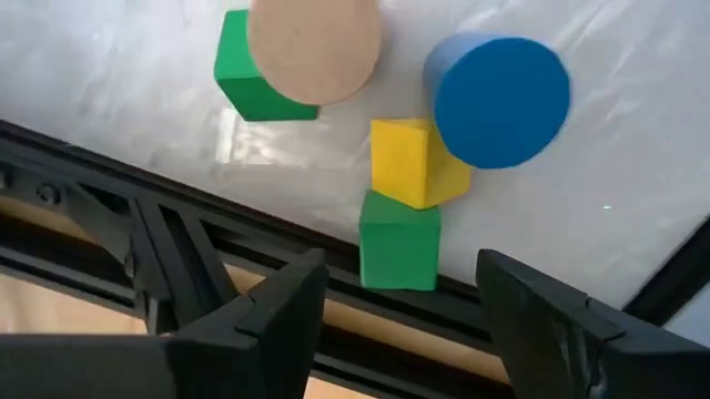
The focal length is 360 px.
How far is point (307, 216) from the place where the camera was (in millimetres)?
167

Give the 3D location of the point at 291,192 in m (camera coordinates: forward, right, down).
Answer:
(0.163, -0.030, -0.005)

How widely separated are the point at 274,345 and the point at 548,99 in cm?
7.7

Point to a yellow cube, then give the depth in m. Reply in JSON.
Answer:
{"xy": [413, 161], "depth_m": 0.128}

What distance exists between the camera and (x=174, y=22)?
136 mm

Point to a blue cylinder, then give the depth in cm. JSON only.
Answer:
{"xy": [497, 99], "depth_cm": 8.0}

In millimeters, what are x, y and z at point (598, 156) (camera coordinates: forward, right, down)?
(143, 97, -19)

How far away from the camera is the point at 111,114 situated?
15.4 centimetres

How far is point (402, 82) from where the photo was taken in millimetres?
139

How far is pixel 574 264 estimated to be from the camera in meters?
0.164

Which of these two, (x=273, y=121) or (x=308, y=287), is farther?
(x=273, y=121)

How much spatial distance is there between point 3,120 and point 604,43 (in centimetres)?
24.9

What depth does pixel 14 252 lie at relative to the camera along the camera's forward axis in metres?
0.170

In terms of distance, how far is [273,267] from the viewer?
16.0 cm

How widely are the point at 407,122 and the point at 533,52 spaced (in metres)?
0.061

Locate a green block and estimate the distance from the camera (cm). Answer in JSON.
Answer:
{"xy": [247, 84], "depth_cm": 11.7}

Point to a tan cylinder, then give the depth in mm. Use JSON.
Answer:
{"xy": [314, 47], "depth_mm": 77}

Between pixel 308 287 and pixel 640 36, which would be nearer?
pixel 308 287

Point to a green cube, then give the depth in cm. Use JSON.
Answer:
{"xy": [399, 239], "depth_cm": 13.0}

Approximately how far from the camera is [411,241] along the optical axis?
0.129m

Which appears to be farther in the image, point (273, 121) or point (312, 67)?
point (273, 121)

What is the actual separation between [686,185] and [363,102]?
134 mm
